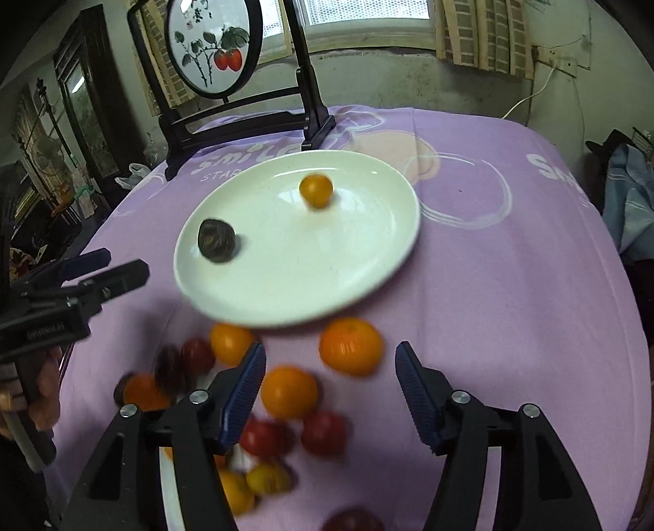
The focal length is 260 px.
Operator: camera to point (296, 445) longer than camera to point (369, 166)?
Robot: no
Operator: How far is point (323, 350) from me, looking through this camera, in centimetres?
Robot: 16.3 centimeters
Operator: Tell me the distance from the viewpoint to point (273, 492). (Unit: centimetres)
Robot: 10.8 centimeters
Operator: farther from camera: point (477, 471) or point (368, 279)?
Robot: point (368, 279)
Operator: What is the distance between the camera and point (240, 144), in centimetres?
Robot: 47.2 centimeters
